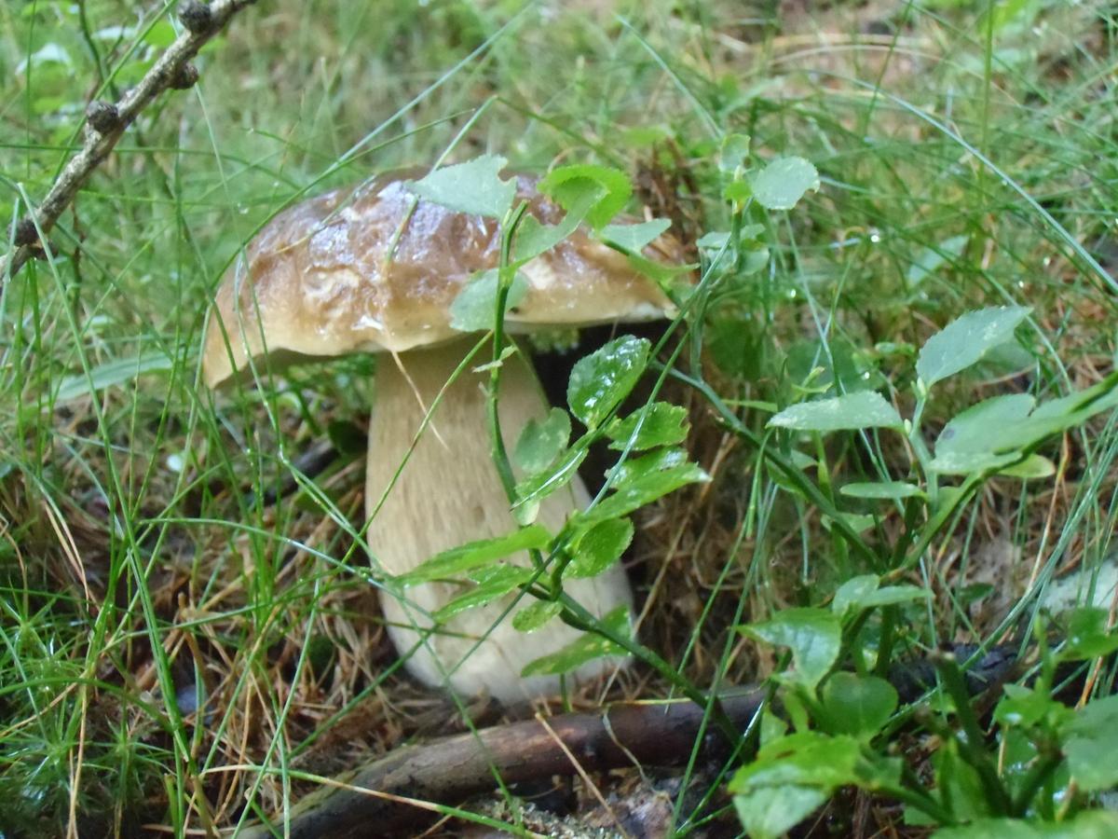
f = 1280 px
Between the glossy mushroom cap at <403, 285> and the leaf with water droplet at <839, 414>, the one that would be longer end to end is the glossy mushroom cap.
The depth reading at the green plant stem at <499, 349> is 8.5 in.
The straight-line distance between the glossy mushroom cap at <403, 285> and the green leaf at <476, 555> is 3.6 in.
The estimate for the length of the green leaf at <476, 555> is 0.9 in.
